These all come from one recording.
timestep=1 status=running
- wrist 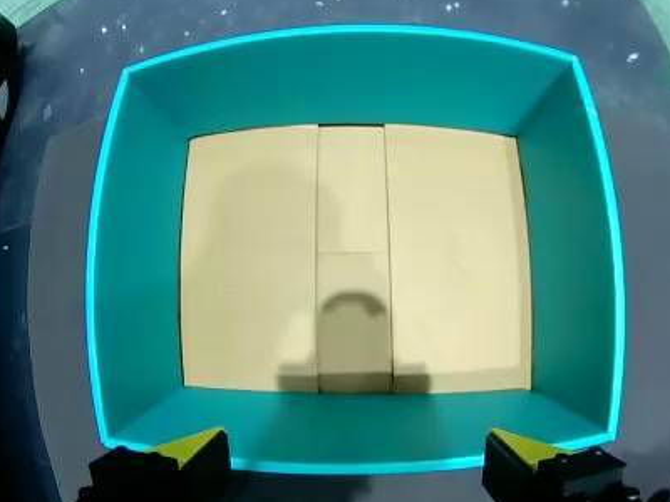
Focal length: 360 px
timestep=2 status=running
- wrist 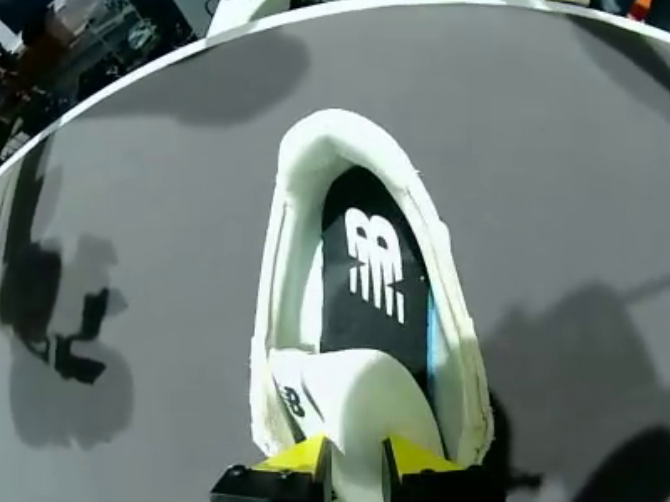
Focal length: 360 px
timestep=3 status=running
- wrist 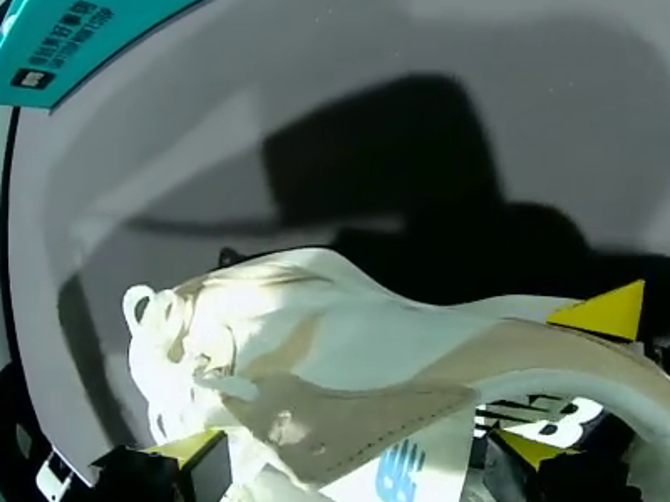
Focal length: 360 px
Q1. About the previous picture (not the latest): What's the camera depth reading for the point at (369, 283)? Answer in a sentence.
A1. Seen from the camera, the point at (369, 283) lies at a depth of 17.9 centimetres.

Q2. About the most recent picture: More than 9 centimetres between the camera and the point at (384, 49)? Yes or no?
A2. yes

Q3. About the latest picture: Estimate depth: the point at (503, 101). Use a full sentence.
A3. The distance between the camera and the point at (503, 101) comes out to 14.7 centimetres.

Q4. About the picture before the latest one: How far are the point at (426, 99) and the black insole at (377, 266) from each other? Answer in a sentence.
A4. The distance of the point at (426, 99) from the black insole at (377, 266) is about 16.4 centimetres.

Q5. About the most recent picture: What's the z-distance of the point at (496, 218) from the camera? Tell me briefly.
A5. The point at (496, 218) is at a depth of 15.1 centimetres.

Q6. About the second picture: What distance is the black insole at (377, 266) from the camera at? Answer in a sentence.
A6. From the lens, the black insole at (377, 266) is about 17.8 centimetres away.

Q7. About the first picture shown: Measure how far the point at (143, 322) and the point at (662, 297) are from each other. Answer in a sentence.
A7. The straight-line distance between the point at (143, 322) and the point at (662, 297) is 57.4 centimetres.

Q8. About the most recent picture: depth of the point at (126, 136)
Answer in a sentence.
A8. The camera is separated from the point at (126, 136) by 26.9 centimetres.

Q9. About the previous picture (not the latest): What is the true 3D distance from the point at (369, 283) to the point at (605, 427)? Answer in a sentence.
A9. The vector from the point at (369, 283) to the point at (605, 427) has a length of 18.1 centimetres.

